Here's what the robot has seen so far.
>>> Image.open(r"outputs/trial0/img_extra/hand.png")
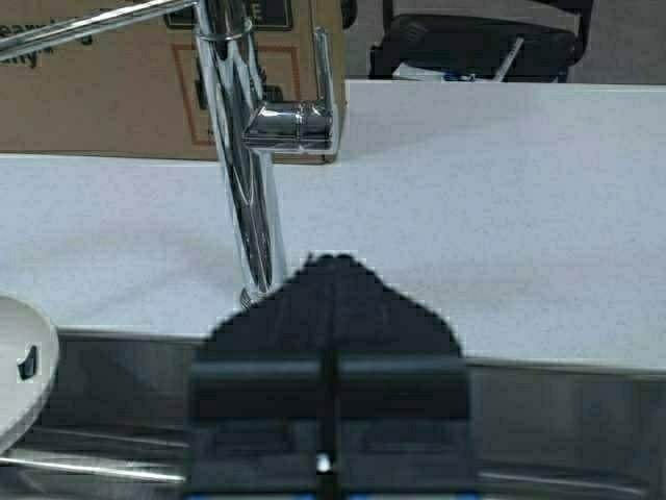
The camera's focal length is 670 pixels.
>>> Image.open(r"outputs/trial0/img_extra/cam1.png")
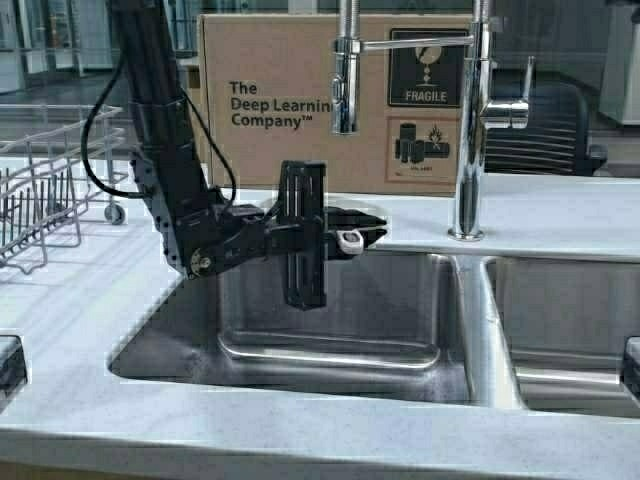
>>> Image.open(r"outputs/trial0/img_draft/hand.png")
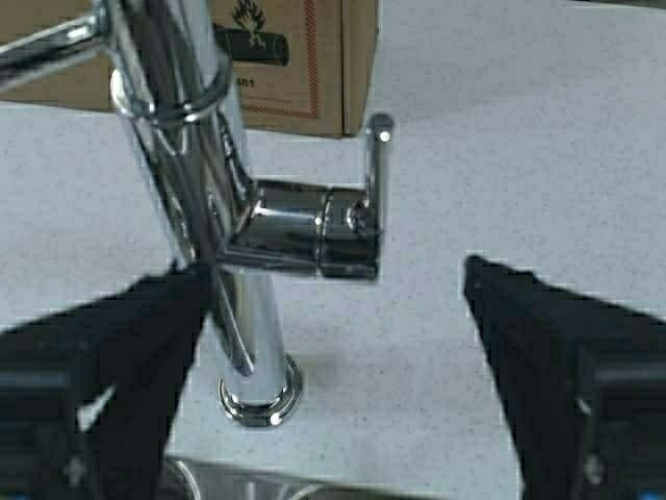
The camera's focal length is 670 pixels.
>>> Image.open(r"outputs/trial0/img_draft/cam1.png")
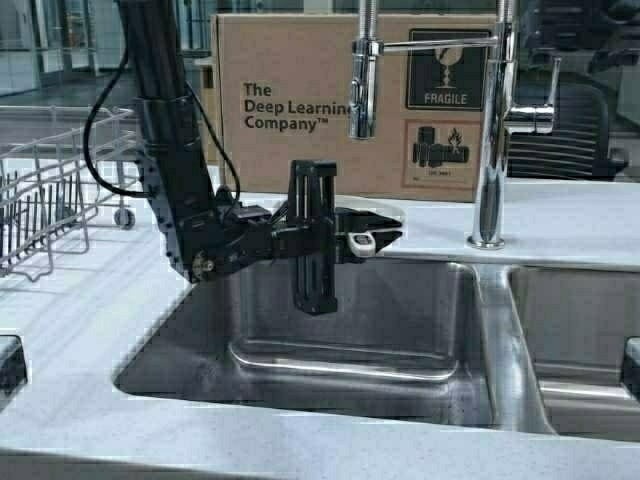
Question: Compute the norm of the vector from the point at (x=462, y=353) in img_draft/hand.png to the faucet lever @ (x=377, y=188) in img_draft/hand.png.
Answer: 0.232 m

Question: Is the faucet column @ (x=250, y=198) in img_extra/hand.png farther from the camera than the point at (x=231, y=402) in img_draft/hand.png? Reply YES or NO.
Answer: YES

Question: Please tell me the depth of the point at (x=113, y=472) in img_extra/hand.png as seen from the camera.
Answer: 0.660 m

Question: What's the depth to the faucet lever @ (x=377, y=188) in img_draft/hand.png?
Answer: 0.235 m

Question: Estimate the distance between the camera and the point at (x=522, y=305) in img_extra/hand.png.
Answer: 0.592 m

